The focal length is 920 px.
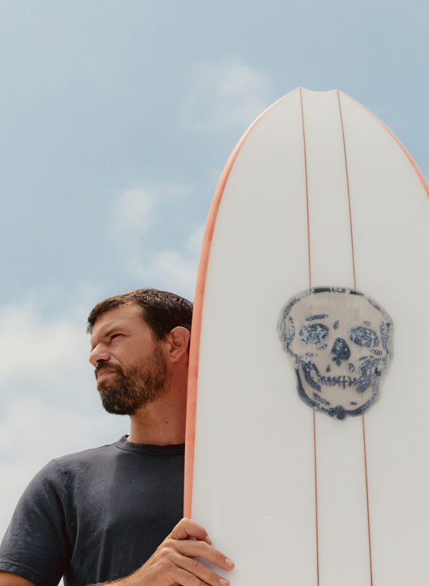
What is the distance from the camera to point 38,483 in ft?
7.02

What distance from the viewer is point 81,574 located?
2.00m

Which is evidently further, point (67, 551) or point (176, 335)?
point (176, 335)

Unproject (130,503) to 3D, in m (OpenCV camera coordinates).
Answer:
(-0.19, 0.47, 2.04)

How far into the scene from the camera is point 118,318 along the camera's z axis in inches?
96.0

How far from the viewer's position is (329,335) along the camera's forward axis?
2.29 meters

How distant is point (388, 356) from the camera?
2290 mm

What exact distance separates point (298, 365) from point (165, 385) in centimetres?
35

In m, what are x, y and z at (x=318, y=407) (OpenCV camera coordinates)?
(0.25, 0.28, 2.20)

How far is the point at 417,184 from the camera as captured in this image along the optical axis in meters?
2.65

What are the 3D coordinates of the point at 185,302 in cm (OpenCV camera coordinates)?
(-8, 3, 256)

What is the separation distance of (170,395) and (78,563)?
1.64ft

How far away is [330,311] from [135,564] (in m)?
0.80

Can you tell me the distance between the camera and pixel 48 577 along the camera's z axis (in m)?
2.03

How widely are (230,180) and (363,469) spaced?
34.9 inches

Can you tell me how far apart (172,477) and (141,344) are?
1.32ft

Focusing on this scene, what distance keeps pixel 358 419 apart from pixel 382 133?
97 centimetres

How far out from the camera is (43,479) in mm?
2146

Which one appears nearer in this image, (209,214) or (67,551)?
(67,551)

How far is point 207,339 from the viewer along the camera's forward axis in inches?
88.6

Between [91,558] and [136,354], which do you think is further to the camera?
[136,354]
